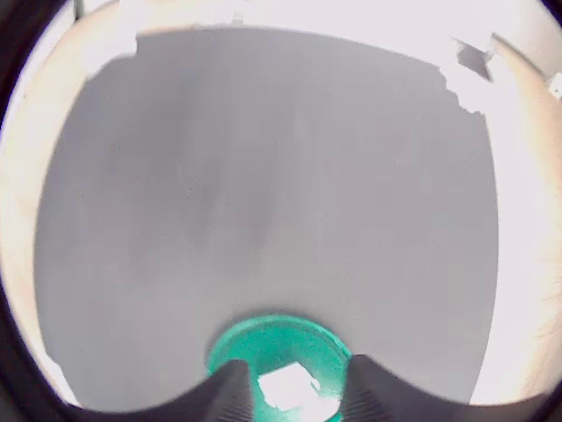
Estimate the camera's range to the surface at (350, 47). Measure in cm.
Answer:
around 22.7 cm
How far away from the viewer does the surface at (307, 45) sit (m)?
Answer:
around 0.226 m
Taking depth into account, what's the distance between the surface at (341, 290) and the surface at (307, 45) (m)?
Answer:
around 0.187 m
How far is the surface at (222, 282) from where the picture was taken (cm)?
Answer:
around 17.5 cm
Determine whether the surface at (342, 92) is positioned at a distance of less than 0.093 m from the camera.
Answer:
no
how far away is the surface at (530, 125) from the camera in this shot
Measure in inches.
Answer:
around 8.6 in
